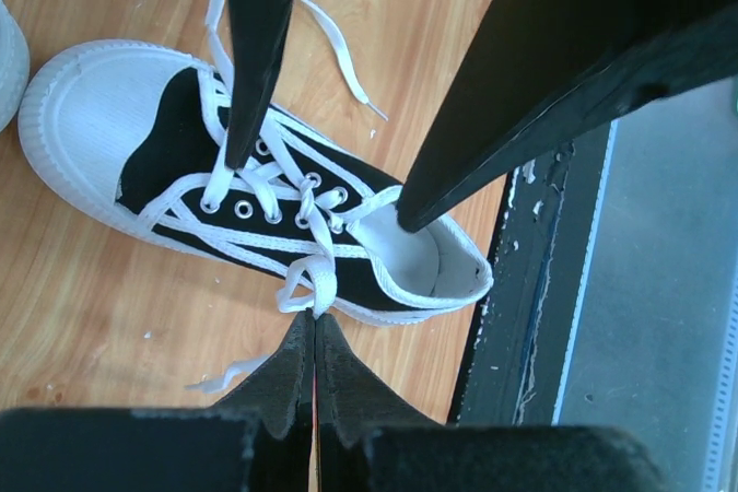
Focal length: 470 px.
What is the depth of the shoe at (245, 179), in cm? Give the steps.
Physical size: about 23.4 cm
Endpoints: (35, 76), (482, 296)
Size in the image = sqrt((482 - 35)^2 + (296 - 76)^2) = 498 px
Depth = focal length * physical size / size in the image = 470 * 23.4 / 498 = 22.1 cm
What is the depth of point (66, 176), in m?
0.200
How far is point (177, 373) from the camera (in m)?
0.261
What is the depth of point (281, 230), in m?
0.226
